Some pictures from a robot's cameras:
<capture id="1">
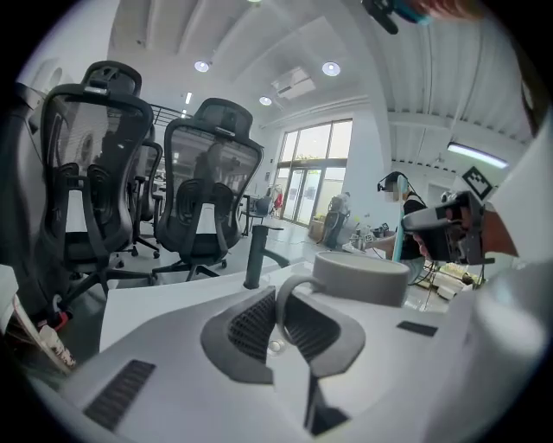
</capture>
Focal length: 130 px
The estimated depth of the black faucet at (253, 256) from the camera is 0.32 metres.
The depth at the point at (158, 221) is 0.64 metres.
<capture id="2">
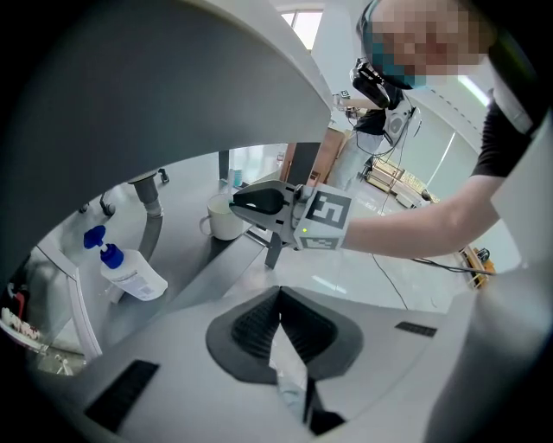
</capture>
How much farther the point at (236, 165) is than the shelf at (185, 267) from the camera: 0.75 metres.
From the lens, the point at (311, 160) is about 0.34 metres away.
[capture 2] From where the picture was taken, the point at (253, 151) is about 1.41 metres away.
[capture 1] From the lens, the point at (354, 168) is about 3.36 metres away.
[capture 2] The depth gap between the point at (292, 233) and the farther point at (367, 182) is 2.87 metres.
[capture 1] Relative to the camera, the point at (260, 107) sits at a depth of 5.00 metres.
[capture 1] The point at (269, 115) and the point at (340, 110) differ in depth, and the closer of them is the point at (340, 110).
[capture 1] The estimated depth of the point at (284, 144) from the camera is 5.73 metres.
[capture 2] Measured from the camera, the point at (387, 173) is 2.83 metres away.
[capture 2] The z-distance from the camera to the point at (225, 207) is 0.32 metres.
